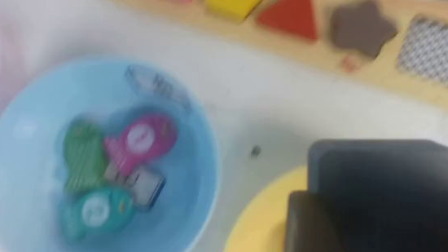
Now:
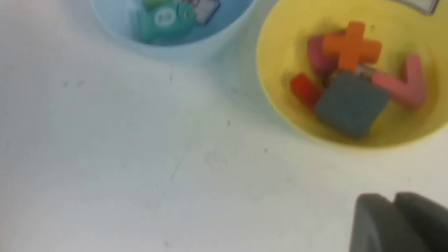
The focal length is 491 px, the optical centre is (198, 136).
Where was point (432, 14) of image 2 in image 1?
hidden
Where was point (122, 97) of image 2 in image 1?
out of view
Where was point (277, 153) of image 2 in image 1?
out of view
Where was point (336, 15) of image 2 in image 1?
hidden
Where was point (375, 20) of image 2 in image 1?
hidden
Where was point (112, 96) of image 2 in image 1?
out of view
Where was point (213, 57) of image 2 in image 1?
out of view
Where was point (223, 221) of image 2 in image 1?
out of view
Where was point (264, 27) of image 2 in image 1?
[223, 245]
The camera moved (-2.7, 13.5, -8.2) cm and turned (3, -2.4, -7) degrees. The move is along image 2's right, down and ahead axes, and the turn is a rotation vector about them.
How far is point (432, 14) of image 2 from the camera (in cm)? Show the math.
Same point in image 1: hidden, so can't triangulate
Estimated depth ≈ 29.9 cm
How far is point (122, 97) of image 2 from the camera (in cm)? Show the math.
Same point in image 1: out of view, so can't triangulate
Estimated depth ≈ 35.6 cm
